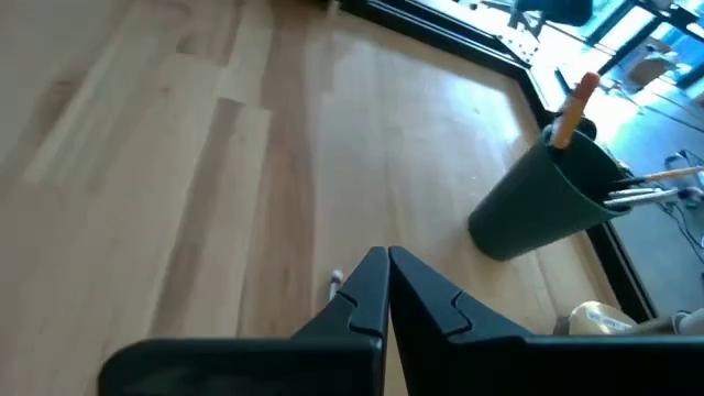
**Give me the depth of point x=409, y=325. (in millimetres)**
Relative to the camera, point x=409, y=325 sits at a depth of 78 millimetres.

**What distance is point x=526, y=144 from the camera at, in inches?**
Point x=526, y=144 has a depth from the camera of 18.1 inches.

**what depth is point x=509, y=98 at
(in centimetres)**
Along the camera's viewing axis, point x=509, y=98 is 51.4 centimetres out.

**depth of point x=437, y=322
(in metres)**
From where the picture was taken, point x=437, y=322 is about 0.061 metres away.

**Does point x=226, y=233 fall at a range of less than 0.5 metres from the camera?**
yes

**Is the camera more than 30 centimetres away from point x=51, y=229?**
no

